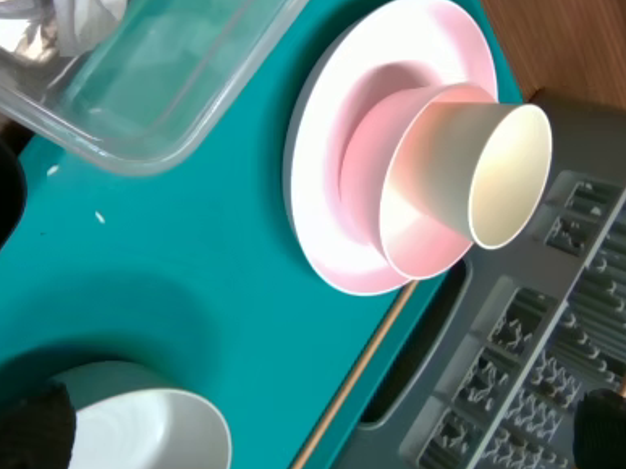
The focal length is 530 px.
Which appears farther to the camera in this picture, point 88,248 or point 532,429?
point 532,429

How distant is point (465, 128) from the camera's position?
25.6 cm

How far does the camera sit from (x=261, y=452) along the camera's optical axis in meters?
0.365

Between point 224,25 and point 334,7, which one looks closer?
point 224,25

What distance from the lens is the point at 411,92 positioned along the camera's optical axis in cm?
28.8

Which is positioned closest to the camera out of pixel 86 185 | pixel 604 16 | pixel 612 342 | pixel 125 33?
pixel 125 33

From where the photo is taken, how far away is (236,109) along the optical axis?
0.261m

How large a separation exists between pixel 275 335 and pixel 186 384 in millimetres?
62

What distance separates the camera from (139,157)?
13.3cm

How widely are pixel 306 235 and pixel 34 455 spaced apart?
220 millimetres

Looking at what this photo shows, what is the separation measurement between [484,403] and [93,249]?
28.3 centimetres

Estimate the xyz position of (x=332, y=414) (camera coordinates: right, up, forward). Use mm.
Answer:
(15, -136, 399)

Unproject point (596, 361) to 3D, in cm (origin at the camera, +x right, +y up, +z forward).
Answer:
(35.5, -15.9, 64.9)

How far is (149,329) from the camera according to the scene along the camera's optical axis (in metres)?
0.273

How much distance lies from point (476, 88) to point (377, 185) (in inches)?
3.07

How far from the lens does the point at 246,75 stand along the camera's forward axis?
143mm

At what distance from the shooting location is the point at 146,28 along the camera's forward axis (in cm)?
20.5

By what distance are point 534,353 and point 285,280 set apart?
0.609ft

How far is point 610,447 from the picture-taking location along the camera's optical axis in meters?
0.084

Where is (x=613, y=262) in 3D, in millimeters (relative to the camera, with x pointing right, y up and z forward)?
(316, -30, 541)

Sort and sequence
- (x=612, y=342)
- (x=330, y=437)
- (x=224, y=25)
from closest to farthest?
(x=224, y=25), (x=330, y=437), (x=612, y=342)

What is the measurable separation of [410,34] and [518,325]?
0.220 meters
